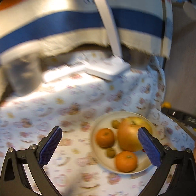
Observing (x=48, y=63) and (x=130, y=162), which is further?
(x=48, y=63)

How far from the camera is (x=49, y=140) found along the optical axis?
7.7 cm

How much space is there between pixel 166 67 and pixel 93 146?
395 mm

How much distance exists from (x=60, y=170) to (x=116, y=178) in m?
0.13

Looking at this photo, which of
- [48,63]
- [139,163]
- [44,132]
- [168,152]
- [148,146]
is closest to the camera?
[168,152]

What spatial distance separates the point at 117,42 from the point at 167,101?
32.1cm

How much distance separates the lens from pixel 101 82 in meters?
0.22

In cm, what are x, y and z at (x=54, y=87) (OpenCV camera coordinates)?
(-9.4, -2.4, 18.5)

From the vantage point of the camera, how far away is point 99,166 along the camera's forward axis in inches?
6.83

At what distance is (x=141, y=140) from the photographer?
94 mm

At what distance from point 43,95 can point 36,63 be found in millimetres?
74

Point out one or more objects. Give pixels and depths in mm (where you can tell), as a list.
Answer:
- cream plate (98,155): 186 mm
- white desk lamp (110,69): 215 mm
- tablecloth (54,108): 193 mm
- blurred clear container (24,75)
- big yellow-red apple (131,134): 165 mm

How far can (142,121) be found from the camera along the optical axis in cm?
19.2

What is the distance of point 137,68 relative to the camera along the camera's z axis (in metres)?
0.29

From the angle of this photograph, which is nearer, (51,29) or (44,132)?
(51,29)

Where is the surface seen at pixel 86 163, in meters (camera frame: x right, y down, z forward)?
(-0.028, 0.154, 0.180)

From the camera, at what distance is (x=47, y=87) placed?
185mm

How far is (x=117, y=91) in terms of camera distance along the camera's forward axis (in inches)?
10.07
